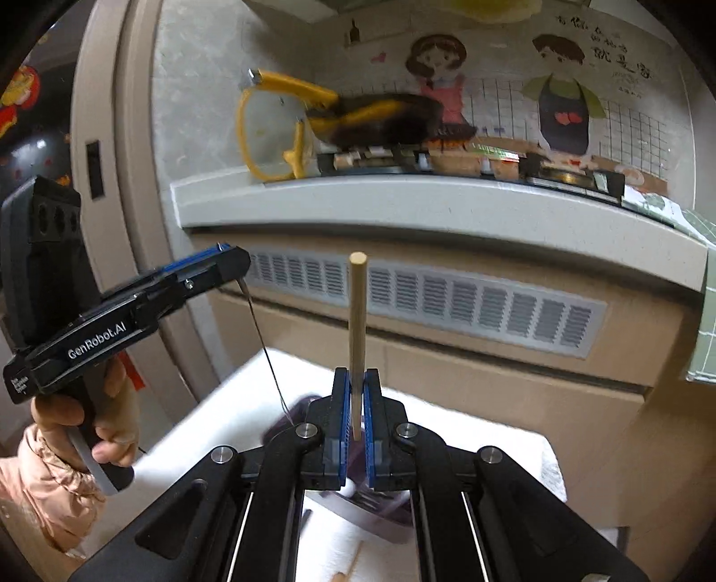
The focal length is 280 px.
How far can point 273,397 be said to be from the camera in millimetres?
445

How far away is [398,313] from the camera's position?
37.3cm

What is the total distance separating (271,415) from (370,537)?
0.25m

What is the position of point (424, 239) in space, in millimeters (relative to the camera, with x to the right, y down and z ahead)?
(80, -76, 310)

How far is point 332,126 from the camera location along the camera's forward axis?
46.2 cm

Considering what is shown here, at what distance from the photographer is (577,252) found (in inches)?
7.90

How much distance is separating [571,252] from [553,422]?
26.7 cm

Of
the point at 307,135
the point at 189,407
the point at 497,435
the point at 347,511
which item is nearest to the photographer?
the point at 347,511

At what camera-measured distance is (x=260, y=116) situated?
0.57 metres

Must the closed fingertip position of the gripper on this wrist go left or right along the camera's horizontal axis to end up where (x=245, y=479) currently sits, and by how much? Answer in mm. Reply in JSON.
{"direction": "left", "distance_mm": 34}

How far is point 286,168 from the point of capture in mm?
699

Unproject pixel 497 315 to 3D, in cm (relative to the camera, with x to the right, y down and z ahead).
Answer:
(17.0, 1.4, 30.1)

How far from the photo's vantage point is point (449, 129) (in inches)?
26.10

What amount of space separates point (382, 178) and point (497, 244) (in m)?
0.14

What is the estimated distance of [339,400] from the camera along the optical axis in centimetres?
10.2

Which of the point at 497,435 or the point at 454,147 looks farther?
the point at 454,147

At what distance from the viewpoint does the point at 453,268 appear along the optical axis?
1.007 feet

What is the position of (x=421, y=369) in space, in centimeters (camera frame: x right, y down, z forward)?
(9.8, 9.8, 40.0)

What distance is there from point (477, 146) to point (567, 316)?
2.084 ft

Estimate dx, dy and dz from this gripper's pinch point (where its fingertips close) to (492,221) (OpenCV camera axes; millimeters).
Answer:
(132, -117, 109)

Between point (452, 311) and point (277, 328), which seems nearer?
point (452, 311)

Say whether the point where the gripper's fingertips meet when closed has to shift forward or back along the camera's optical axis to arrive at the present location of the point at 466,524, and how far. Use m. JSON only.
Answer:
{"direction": "back", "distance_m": 0.084}

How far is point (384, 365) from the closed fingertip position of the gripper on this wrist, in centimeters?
31.7

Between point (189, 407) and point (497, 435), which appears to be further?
point (189, 407)

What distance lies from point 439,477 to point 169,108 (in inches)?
29.56

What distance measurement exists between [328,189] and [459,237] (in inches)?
6.49

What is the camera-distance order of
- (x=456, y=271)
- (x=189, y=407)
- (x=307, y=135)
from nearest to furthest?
(x=456, y=271)
(x=307, y=135)
(x=189, y=407)
